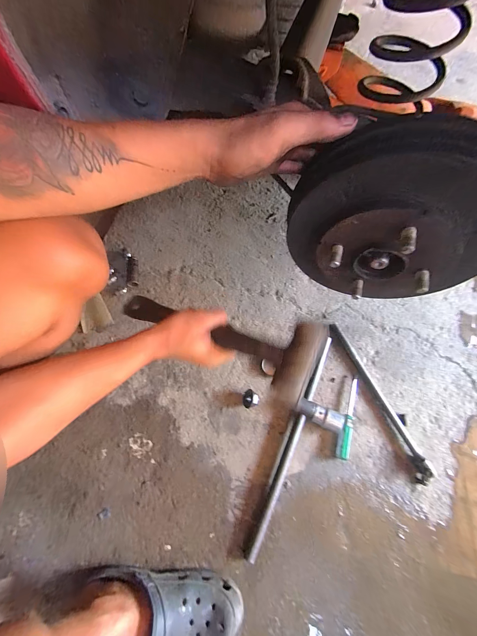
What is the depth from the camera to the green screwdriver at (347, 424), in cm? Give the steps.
Opposite edges: (354, 377), (341, 460)
Physical span across the view ≈ 18.5 cm
Span in pixels = √((354 - 341)² + (460 - 377)²) = 84 px
Focal length ≈ 260 px
Depth = focal length · physical span / span in pixels = 260 · 18.5 / 84 = 57.3 cm
